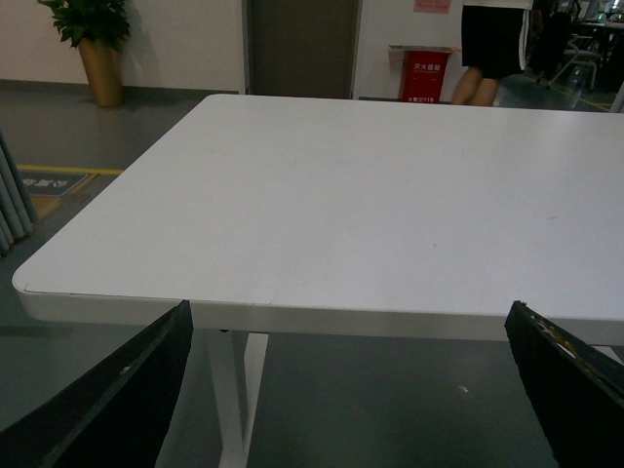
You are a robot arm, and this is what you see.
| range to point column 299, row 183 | 43.8 centimeters. |
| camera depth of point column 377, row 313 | 26.3 centimeters. |
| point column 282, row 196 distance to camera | 40.9 centimeters. |
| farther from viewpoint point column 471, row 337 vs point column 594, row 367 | Point column 471, row 337. |
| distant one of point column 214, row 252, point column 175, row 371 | Point column 214, row 252. |
